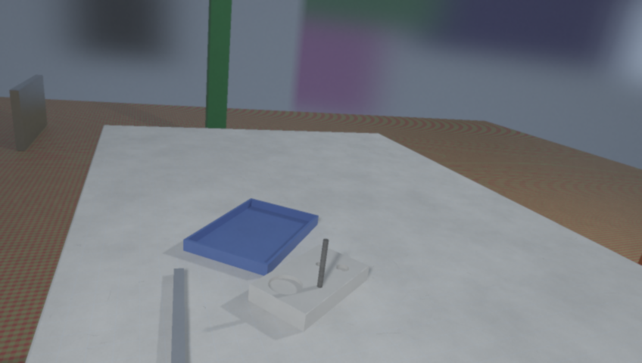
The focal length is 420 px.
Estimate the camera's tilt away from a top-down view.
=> 71 deg
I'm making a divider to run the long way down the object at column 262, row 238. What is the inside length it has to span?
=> 13 cm
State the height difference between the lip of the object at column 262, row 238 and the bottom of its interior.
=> 1 cm
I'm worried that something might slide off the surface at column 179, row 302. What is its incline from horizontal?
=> 0 deg
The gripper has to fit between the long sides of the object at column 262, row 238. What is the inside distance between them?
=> 8 cm
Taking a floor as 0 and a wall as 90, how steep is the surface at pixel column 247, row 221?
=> 0 deg
